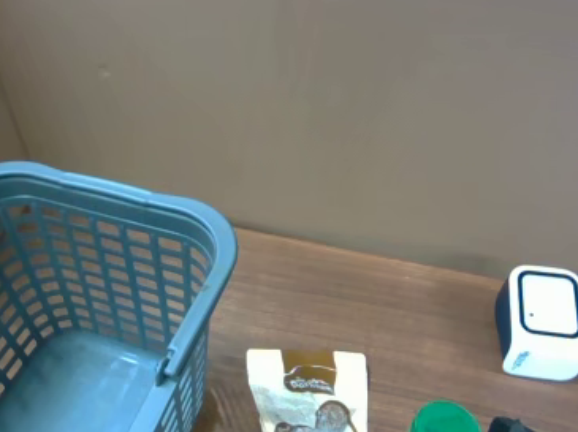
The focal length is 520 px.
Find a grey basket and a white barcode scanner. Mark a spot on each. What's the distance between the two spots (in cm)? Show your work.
Grey basket: at (19, 318), depth ≈ 61.9 cm
White barcode scanner: at (543, 326), depth ≈ 62.0 cm
Difference in the image plane ≈ 63.6 cm
Depth difference = 62.0 - 61.9 = 0.1 cm
Distance = √(difference in the image plane² + depth difference²) = √(63.6² + 0.1²) = 63.6 cm
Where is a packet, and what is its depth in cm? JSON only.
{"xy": [308, 383], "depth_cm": 61.5}
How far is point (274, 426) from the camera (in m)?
0.61
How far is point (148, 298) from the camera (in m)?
0.58
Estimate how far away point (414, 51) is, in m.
0.58
